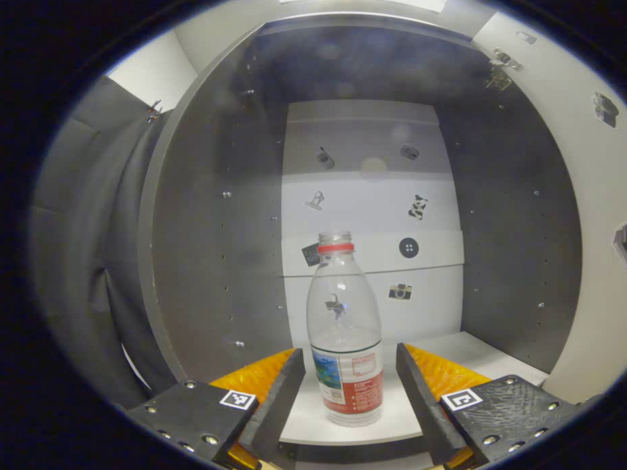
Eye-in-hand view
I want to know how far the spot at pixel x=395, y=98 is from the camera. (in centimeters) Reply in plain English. The spot at pixel x=395, y=98 has a depth from the camera of 43.5 centimeters.
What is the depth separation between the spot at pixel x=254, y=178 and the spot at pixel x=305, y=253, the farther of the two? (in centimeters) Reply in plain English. The depth offset of the spot at pixel x=305, y=253 relative to the spot at pixel x=254, y=178 is 12.2 centimeters.
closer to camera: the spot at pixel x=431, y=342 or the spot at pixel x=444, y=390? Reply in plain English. Between the spot at pixel x=431, y=342 and the spot at pixel x=444, y=390, the one closer to the camera is the spot at pixel x=444, y=390.
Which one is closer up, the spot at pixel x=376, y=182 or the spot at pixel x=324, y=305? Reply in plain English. Checking the spot at pixel x=376, y=182 against the spot at pixel x=324, y=305, the one with less depth is the spot at pixel x=324, y=305.
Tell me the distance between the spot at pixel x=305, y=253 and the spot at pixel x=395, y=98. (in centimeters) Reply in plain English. Straight-line distance, the spot at pixel x=305, y=253 to the spot at pixel x=395, y=98: 50.5 centimeters.
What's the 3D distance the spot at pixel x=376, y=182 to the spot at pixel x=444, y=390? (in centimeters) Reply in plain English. A string stretched from the spot at pixel x=376, y=182 to the spot at pixel x=444, y=390 would measure 42.5 centimeters.
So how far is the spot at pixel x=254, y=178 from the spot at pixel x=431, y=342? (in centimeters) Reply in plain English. Between the spot at pixel x=254, y=178 and the spot at pixel x=431, y=342, the distance is 46.5 centimeters.
